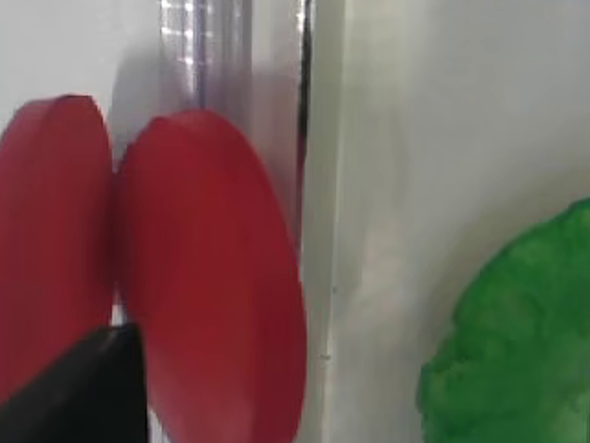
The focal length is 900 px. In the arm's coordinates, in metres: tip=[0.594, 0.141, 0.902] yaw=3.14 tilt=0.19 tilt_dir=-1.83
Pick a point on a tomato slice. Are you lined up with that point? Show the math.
Tomato slice: pixel (208, 280)
Spot straight below the gripper: (342, 175)
Offset right in the image ≈ -0.028 m
Offset up in the image ≈ -0.008 m
Image right, in the arm's axes = (cos(yaw), sin(yaw)) = (cos(3.14), sin(3.14)) = (-1.000, 0.002)
Image up, in the arm's axes = (-sin(yaw), cos(yaw)) = (-0.002, -1.000)
Move = offset right × image right + offset up × image up = -0.028 × (-1.000, 0.002) + (-0.008) × (-0.002, -1.000) = (0.028, 0.008) m
New position = tip + move = (0.594, 0.141) + (0.028, 0.008) = (0.622, 0.149) m
Length of the move = √(0.028² + 0.008²) = 0.029 m
Lined up (within 0.02 m)? 0.029 ≥ 0.02, so no
